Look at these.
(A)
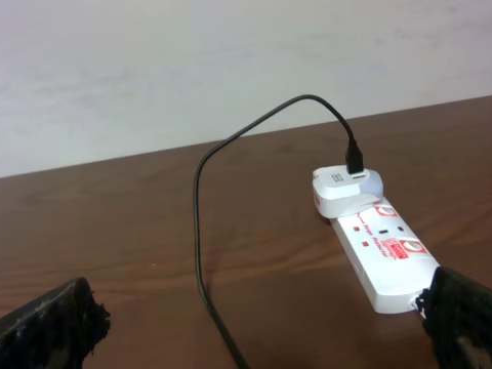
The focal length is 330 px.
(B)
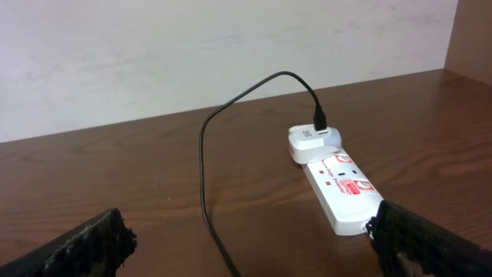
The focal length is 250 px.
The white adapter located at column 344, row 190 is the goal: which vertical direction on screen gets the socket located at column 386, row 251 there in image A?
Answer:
Up.
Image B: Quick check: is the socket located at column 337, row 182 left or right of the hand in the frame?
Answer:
Right.
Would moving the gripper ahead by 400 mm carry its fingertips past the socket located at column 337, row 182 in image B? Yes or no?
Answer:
Yes.
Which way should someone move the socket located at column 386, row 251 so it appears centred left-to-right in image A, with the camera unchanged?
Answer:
Left.
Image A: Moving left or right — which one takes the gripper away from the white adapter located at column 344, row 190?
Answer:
Left.
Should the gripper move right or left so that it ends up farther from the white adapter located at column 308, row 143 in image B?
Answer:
Left.
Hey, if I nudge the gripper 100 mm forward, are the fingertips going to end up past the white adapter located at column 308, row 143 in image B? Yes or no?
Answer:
No.
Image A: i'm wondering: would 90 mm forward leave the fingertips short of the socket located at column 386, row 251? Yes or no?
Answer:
Yes.
